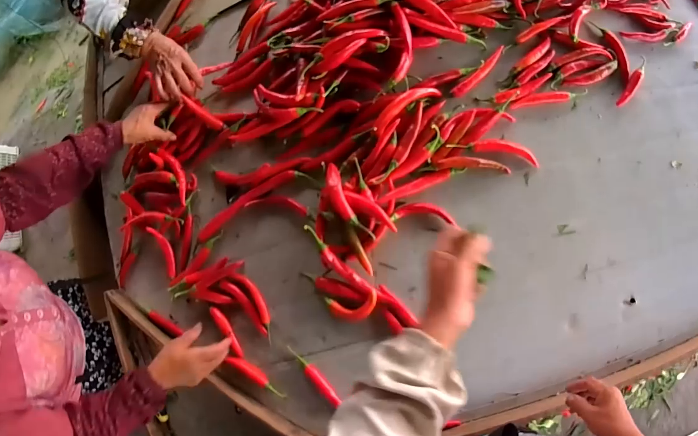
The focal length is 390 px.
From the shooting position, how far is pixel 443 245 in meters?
0.462

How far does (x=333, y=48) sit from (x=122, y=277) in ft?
2.124

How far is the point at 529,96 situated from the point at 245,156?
521 mm

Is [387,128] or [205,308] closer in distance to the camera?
[387,128]

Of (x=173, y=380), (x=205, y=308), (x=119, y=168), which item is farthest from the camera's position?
(x=119, y=168)

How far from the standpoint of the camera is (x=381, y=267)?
2.086ft

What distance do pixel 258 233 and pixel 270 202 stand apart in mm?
59

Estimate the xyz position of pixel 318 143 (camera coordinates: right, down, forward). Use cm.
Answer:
(-5.5, -12.9, 65.6)

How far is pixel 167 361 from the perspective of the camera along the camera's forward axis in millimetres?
555

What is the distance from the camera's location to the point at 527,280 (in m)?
0.574

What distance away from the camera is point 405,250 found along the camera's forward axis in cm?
62.0

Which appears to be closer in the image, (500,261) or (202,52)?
(500,261)

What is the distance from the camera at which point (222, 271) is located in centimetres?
67.4

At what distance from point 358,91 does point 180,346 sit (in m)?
0.526

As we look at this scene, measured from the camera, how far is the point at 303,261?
65.9 cm

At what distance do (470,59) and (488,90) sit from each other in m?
0.066

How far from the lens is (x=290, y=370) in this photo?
2.124 feet

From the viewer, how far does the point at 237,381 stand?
25.71 inches

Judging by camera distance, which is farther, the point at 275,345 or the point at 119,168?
the point at 119,168

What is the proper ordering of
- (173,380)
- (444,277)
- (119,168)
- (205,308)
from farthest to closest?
(119,168)
(205,308)
(173,380)
(444,277)

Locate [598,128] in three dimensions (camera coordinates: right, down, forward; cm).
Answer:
(42.2, -17.1, 55.5)

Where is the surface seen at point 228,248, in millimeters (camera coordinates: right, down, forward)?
(-223, 52, 682)

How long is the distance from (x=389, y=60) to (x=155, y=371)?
0.651 metres
